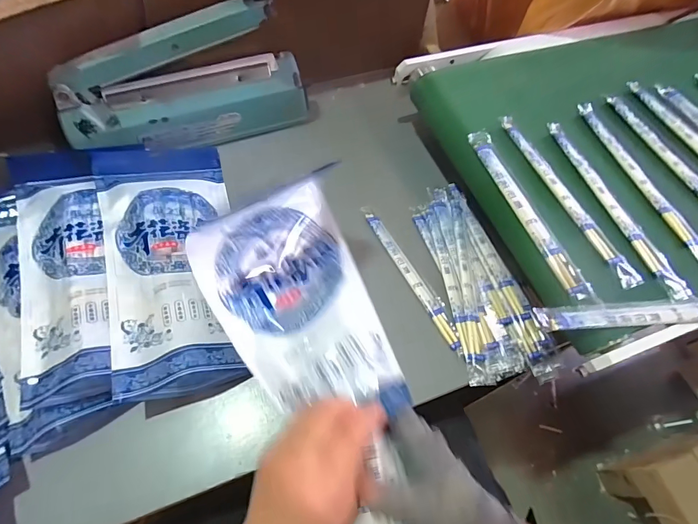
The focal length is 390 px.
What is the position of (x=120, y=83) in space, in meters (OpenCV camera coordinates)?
(-0.276, -0.215, 0.470)

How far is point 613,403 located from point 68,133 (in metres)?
1.236

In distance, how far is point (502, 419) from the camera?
3.003 feet

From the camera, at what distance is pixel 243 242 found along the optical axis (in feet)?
1.217

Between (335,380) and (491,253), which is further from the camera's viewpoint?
(491,253)

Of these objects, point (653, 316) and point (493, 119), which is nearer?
point (653, 316)

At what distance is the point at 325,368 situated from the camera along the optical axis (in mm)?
328

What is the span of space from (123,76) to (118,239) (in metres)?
0.198

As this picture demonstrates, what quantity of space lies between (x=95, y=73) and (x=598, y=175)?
22.49 inches

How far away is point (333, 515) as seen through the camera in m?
0.249

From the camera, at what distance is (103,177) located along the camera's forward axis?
1.554 ft

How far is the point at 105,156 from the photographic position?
1.620 feet

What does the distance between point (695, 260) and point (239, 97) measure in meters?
0.538

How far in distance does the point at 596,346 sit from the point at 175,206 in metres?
0.466

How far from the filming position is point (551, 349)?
0.416 m

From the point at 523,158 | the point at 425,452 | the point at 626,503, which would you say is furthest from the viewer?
the point at 626,503

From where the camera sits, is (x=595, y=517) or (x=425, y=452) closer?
(x=425, y=452)

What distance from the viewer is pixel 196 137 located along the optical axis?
52.8 cm

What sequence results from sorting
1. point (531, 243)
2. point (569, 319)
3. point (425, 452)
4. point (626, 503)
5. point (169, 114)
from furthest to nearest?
point (626, 503), point (169, 114), point (531, 243), point (569, 319), point (425, 452)

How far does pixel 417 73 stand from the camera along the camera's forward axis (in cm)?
51.2

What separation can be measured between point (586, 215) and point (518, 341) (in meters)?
0.144

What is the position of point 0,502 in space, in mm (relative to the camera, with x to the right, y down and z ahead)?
(-291, 201, 325)

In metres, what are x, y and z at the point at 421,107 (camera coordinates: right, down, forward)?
(0.095, -0.201, 0.508)
